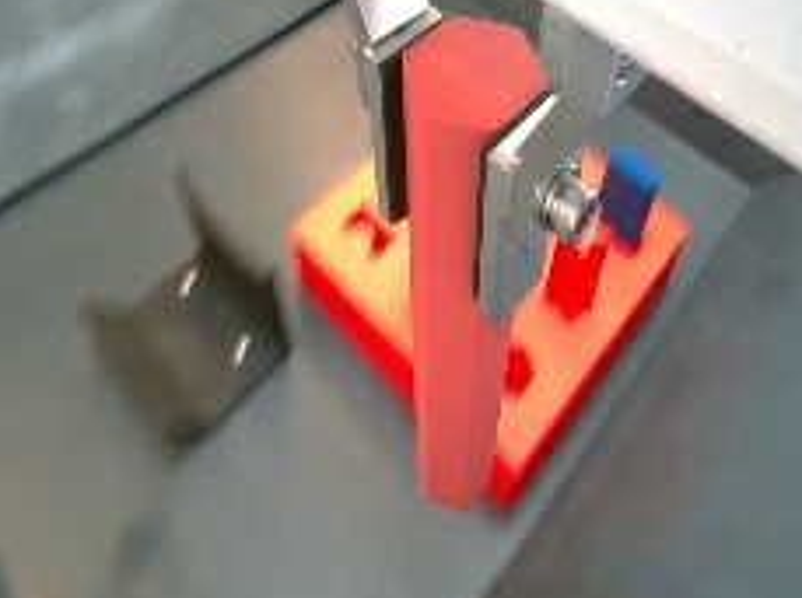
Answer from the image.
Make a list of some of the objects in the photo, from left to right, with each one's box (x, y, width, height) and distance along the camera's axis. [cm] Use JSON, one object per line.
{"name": "black metal bracket", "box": [81, 168, 210, 280], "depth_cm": 43.2}
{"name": "red block with holes", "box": [291, 164, 399, 347], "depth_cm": 41.7}

